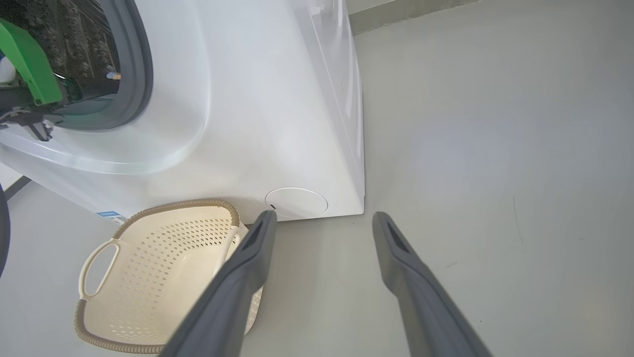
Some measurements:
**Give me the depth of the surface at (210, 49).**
around 21.1 centimetres

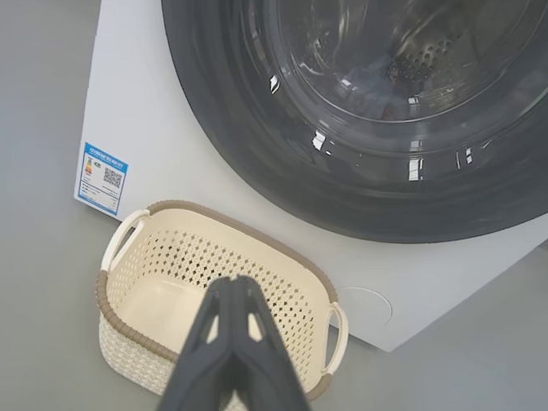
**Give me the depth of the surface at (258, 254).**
around 56.2 centimetres

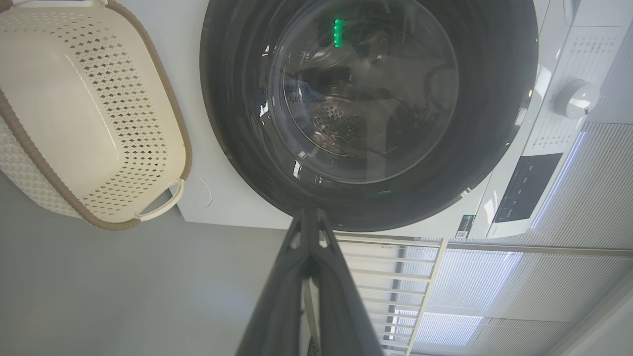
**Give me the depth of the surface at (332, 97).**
around 41.1 centimetres

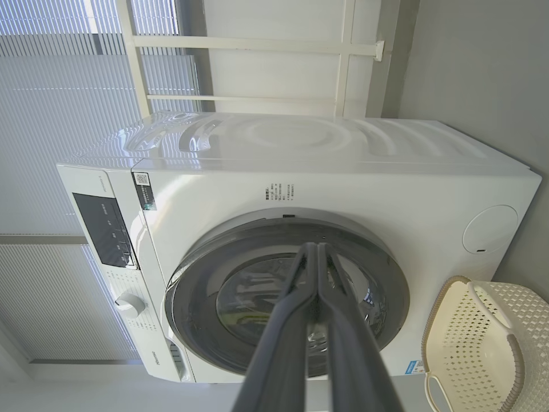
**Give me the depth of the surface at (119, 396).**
around 196.8 centimetres

